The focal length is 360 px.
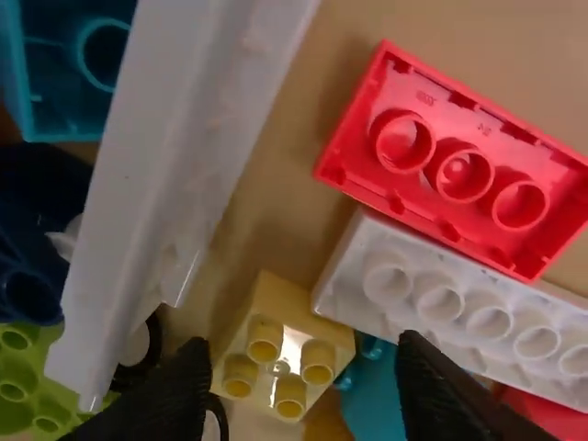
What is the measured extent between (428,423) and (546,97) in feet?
0.260

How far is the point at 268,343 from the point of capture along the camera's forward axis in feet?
0.328

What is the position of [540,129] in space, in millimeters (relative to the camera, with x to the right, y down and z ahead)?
(59, -23, 88)

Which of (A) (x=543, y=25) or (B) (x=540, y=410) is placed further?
(B) (x=540, y=410)

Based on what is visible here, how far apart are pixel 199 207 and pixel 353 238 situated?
3.9 centimetres

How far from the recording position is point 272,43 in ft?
0.247

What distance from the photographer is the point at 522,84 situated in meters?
0.084

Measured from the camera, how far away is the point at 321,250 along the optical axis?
0.106 metres

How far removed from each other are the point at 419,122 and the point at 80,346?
0.089 meters

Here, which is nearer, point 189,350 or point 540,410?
point 189,350

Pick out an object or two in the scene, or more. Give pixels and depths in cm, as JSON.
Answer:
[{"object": "red block", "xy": [445, 170], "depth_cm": 8.6}, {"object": "teal block", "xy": [375, 404], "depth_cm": 10.6}, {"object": "white block", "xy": [432, 292], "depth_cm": 9.5}, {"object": "pale yellow block", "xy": [267, 309], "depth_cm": 9.8}]

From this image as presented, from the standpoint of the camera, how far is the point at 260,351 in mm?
98

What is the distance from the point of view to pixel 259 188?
99 mm

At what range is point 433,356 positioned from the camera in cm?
7.6

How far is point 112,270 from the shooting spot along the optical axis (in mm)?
69

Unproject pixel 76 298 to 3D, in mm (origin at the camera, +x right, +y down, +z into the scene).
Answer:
(-46, 15, 72)

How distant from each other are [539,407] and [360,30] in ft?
0.408
